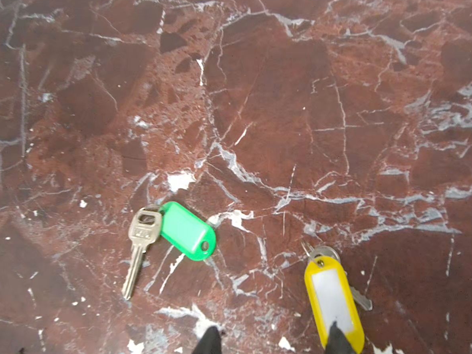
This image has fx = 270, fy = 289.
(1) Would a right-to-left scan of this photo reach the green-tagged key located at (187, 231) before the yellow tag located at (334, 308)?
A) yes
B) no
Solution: B) no
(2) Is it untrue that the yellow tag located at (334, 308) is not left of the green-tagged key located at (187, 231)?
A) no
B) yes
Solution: A) no
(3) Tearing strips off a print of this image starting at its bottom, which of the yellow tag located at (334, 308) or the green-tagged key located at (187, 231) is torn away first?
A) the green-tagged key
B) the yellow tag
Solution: B) the yellow tag
